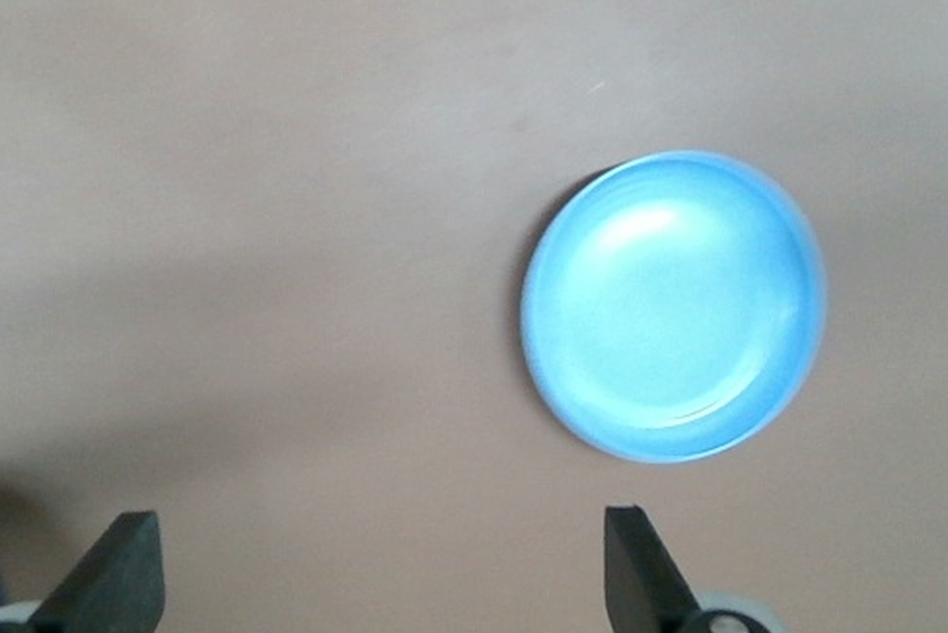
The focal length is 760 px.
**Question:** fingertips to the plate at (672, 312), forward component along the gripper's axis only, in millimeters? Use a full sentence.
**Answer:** To be level with the plate at (672, 312), the gripper must still advance 325 mm.

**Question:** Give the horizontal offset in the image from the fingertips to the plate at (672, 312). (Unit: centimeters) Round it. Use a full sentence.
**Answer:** The left/right displacement of the plate at (672, 312) relative to the tool tip is 17 cm to the right.

